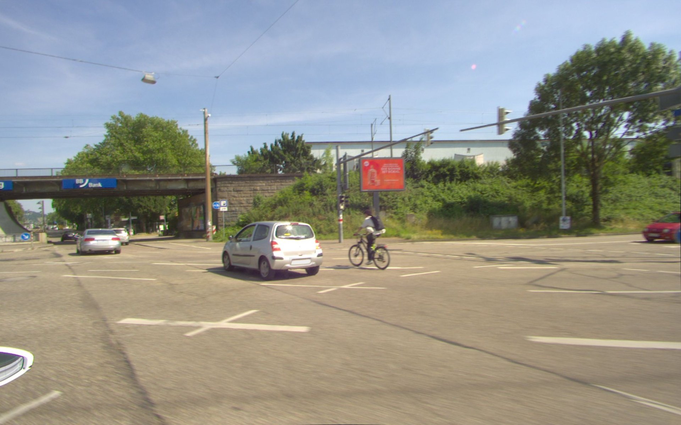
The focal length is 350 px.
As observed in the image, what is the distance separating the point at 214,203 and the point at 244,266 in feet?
73.0

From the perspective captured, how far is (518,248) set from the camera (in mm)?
16270

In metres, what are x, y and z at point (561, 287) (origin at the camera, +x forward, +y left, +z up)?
(7.60, -4.82, -1.43)

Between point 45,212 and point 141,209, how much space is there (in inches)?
880

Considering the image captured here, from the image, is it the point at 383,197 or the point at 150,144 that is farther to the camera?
the point at 150,144

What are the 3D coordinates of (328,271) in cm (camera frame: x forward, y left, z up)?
(1035, 37, -149)

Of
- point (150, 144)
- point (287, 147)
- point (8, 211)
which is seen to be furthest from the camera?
point (150, 144)

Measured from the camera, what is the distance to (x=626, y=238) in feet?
68.8

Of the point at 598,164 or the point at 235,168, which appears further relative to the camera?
the point at 235,168

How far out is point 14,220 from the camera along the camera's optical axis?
35847mm

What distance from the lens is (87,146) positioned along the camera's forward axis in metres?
70.0

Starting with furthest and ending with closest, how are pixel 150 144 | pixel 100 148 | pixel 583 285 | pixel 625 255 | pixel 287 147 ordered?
pixel 100 148 → pixel 150 144 → pixel 287 147 → pixel 625 255 → pixel 583 285

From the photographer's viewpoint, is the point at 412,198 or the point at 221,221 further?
the point at 221,221

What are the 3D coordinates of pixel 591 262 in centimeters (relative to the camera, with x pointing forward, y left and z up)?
(1147, -824, -137)

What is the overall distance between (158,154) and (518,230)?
61.3 metres

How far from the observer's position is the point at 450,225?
90.0 feet

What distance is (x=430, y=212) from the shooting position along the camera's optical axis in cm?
3052

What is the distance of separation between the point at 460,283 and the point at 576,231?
2193cm

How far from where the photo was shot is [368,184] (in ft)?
97.4

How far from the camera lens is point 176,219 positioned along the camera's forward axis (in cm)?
5108

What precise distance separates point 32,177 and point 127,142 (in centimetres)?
3575

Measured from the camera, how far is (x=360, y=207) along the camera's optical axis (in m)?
30.5

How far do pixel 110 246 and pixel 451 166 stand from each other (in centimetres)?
2993
